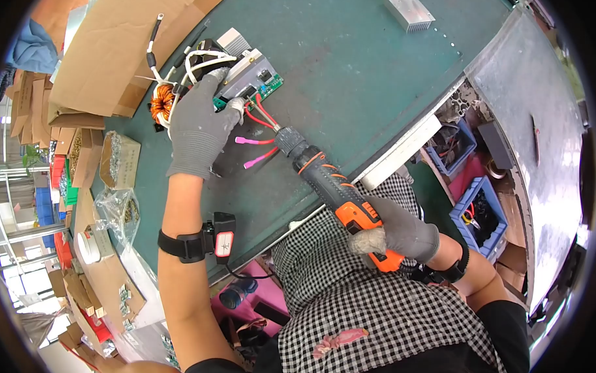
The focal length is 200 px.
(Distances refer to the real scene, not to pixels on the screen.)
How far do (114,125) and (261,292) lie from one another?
80.4 centimetres

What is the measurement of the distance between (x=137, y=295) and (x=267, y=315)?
554 mm

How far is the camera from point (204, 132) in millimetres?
196

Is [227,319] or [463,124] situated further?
[227,319]

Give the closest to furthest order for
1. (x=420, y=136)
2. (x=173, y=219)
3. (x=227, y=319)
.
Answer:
(x=173, y=219) → (x=420, y=136) → (x=227, y=319)

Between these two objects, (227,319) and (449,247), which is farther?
(227,319)

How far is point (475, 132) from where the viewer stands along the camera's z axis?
1.816 feet

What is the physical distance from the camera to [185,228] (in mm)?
197

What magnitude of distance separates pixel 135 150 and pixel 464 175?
1.021 meters

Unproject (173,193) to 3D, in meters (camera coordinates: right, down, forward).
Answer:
(-0.138, 0.009, 0.193)

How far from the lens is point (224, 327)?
2.377 ft

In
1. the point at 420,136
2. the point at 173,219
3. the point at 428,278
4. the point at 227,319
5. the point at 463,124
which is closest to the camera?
the point at 173,219

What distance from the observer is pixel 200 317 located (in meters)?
0.200

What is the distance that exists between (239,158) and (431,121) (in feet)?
1.057

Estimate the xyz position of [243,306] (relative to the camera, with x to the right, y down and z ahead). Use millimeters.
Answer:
(-240, 549, 776)

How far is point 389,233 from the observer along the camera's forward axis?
0.642 feet

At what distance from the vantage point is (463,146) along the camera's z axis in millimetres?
557

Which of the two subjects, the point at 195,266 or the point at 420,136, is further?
the point at 420,136

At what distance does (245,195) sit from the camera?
290 mm

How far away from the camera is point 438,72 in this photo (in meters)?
0.218

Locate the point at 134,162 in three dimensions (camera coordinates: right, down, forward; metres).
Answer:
(-0.348, -0.048, 0.322)

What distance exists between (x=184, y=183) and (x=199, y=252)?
8.5 cm

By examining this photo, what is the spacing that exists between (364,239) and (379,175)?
0.139 m
